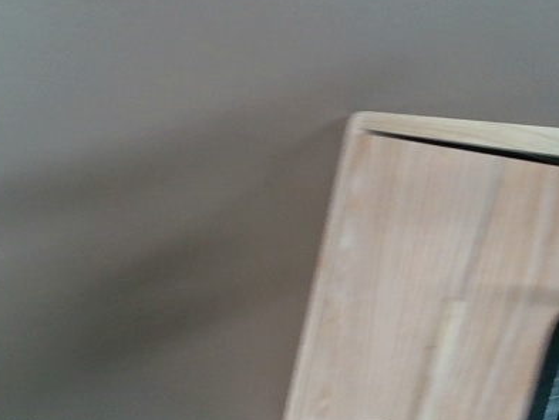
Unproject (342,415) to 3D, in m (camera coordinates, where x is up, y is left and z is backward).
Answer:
(-0.164, -0.050, -0.441)

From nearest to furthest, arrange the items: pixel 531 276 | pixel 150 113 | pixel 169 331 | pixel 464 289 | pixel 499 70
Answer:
pixel 531 276, pixel 464 289, pixel 150 113, pixel 169 331, pixel 499 70

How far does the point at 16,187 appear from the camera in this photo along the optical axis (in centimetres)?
36.0

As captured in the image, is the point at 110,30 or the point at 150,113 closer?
the point at 110,30

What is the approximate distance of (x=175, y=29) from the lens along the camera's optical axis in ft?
1.26

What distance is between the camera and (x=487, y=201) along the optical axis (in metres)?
0.34

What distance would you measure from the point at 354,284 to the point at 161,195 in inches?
6.61

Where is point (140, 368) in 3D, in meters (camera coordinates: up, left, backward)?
(-0.126, 0.111, -0.427)

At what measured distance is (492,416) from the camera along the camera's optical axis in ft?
1.05

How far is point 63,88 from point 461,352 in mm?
305

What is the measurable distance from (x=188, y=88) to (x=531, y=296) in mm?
258

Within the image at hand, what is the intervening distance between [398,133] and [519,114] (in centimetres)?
19.4

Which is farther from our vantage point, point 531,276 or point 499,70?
point 499,70

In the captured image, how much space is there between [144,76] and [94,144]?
0.193 ft

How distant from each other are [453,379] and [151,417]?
0.794 ft

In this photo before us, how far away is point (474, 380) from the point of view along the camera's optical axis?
33.3 cm

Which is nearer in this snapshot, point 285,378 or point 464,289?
point 464,289

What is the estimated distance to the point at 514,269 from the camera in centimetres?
31.8

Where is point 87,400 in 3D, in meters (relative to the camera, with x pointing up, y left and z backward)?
(-0.149, 0.150, -0.414)

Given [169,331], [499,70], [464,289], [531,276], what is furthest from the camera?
[499,70]

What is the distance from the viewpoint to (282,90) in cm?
42.9

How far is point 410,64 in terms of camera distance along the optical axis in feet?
1.56

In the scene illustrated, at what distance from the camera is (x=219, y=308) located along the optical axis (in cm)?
44.7
